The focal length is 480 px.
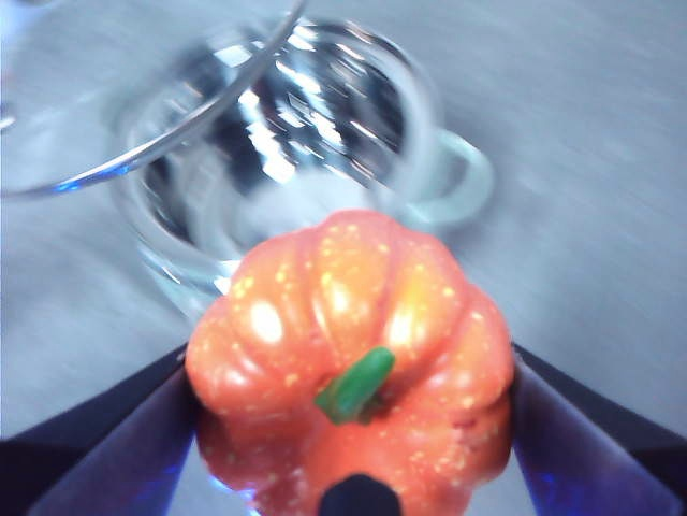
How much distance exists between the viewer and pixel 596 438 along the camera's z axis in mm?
93

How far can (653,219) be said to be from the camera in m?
0.423

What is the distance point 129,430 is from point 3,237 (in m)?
0.533

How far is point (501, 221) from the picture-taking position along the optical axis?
44.3 centimetres

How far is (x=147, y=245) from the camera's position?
31.3cm

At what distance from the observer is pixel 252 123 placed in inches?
17.46

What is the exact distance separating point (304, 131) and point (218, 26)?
0.319m

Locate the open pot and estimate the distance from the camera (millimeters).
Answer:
[290, 139], 458 millimeters

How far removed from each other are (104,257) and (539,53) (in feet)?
1.698

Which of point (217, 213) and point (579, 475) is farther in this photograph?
point (217, 213)

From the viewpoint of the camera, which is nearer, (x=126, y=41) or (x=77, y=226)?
(x=77, y=226)

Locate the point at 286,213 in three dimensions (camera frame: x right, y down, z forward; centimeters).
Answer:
(-6.3, -4.1, 45.9)

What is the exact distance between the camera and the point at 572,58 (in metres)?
0.540

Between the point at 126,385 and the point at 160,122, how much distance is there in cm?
34.2

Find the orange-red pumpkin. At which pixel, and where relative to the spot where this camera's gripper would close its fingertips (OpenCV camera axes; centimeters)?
(349, 354), offset (0.0, -0.6, -3.5)

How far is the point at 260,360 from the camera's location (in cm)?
10.1

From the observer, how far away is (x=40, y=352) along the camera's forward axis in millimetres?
437

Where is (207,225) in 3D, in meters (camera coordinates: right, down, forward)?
(-0.121, -0.026, 0.406)

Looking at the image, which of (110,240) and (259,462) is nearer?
(259,462)
